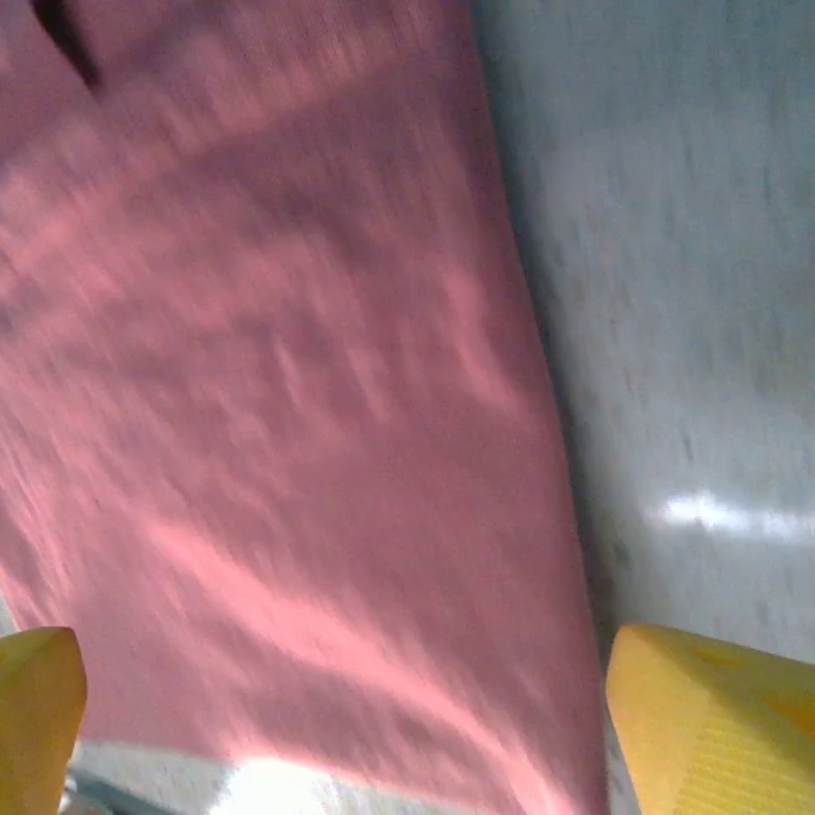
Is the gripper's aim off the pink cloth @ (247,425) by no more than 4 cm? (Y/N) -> Y.
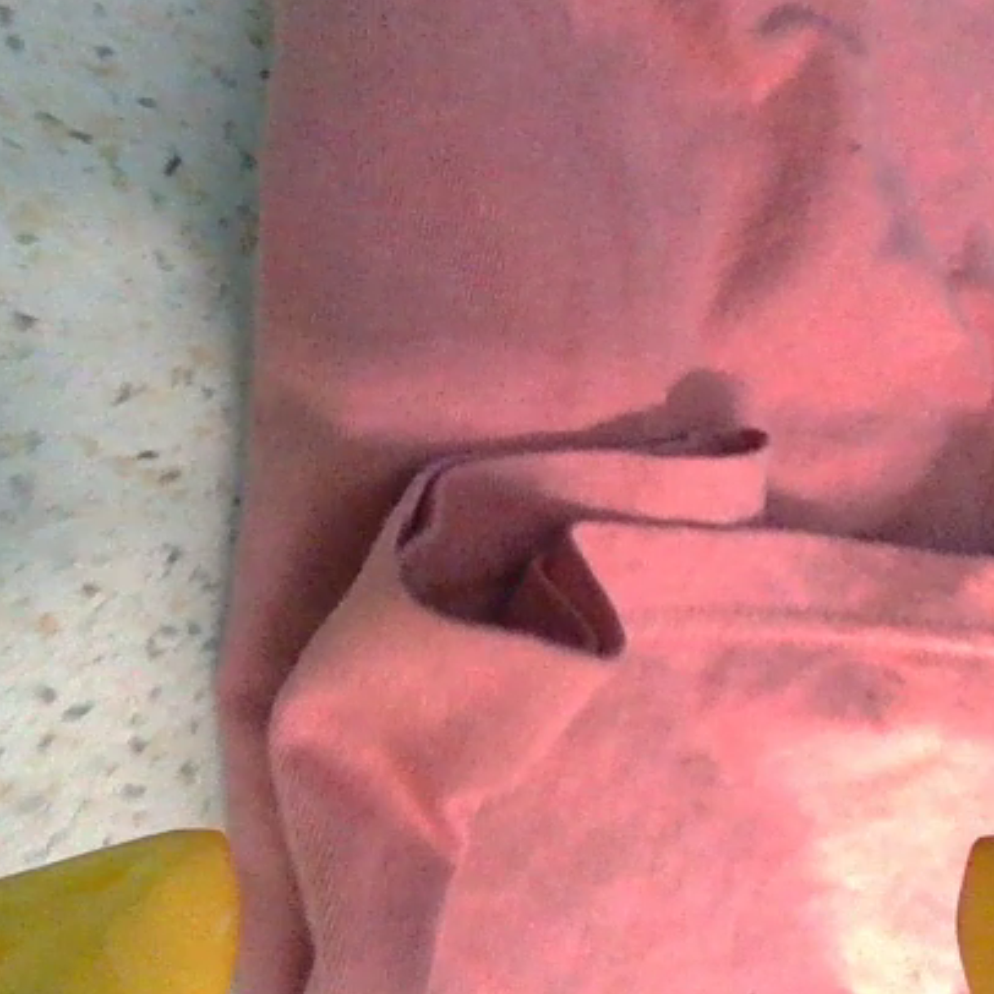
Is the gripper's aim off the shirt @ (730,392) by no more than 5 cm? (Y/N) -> Y.
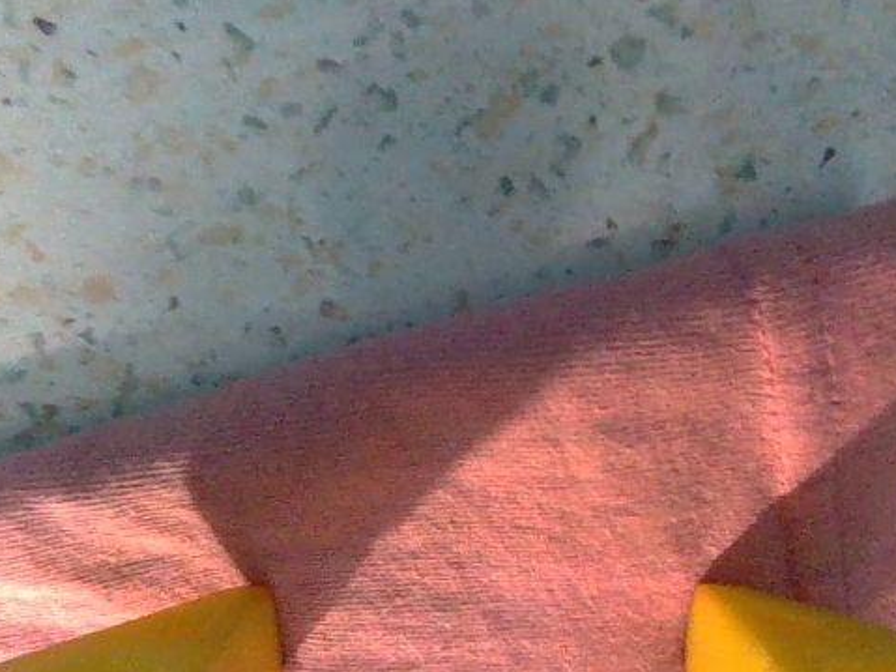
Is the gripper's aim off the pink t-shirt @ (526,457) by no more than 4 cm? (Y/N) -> Y.
